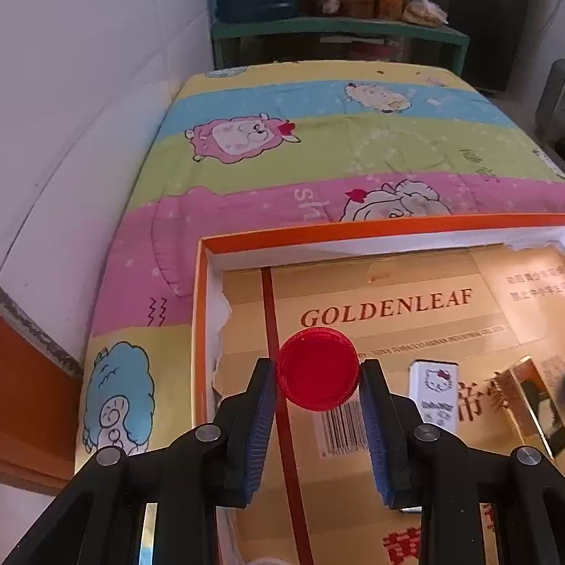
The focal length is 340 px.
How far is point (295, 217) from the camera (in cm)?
25.2
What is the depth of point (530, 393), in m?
0.149
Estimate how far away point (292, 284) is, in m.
0.210
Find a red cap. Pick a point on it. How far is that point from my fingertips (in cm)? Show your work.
Where the fingertips would meet: pixel (320, 368), depth ≈ 13.1 cm
Red cap: pixel (316, 369), depth ≈ 11.9 cm
Ahead = object depth - fingertip depth = 11.9 - 13.1 = -1.2 cm
Right of the fingertips ≈ -0.1 cm
Down from the fingertips ≈ -0.3 cm
Total distance = √(ahead² + right² + down²) = √((-1.2)² + (-0.1)² + (-0.3)²) = 1.2 cm
